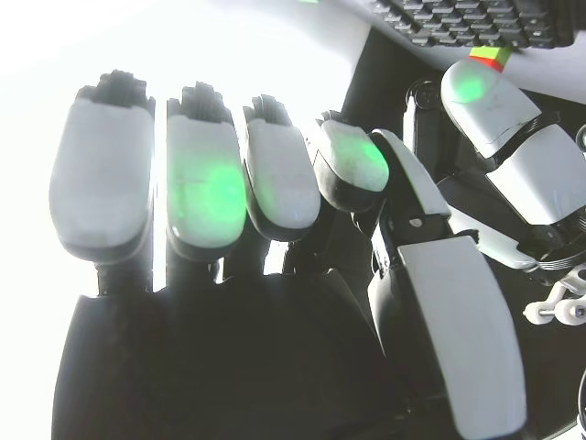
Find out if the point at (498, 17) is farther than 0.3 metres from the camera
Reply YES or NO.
NO

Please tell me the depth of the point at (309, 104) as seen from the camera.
45 centimetres

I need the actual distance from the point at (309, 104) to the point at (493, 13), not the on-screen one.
30 centimetres

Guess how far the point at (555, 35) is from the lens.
18 centimetres

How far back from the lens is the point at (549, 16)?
17 centimetres

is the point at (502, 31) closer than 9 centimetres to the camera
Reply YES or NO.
NO

